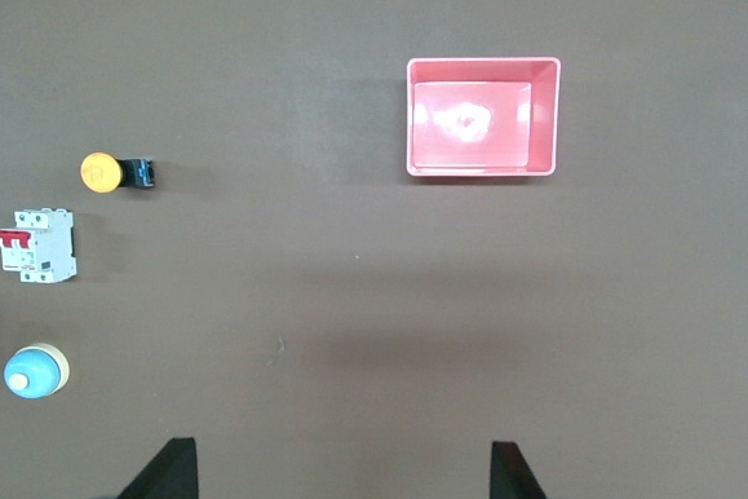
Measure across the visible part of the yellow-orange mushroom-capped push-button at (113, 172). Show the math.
Real span ~ 7.6 cm
Endpoints: (80, 172), (153, 172)
Apparent span = 153 - 80 = 73 px
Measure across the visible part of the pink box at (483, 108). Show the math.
Real span ~ 12.3 cm
Endpoints: (483, 58), (483, 175)
Apparent span = 175 - 58 = 117 px
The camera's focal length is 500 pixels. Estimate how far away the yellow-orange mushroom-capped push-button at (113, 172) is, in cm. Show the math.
Depth = focal length * real span / apparent span = 500 * 7.6 / 73 = 52.1 cm
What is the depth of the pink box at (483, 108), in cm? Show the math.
Depth = focal length * real span / apparent span = 500 * 12.3 / 117 = 52.6 cm
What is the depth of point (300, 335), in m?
0.591
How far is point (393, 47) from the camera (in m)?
0.535
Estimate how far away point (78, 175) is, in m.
0.564
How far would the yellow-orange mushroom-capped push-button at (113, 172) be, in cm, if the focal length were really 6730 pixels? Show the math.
Depth = focal length * real span / apparent span = 6730 * 7.6 / 73 = 700.7 cm
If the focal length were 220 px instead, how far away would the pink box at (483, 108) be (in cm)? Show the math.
Depth = focal length * real span / apparent span = 220 * 12.3 / 117 = 23.1 cm
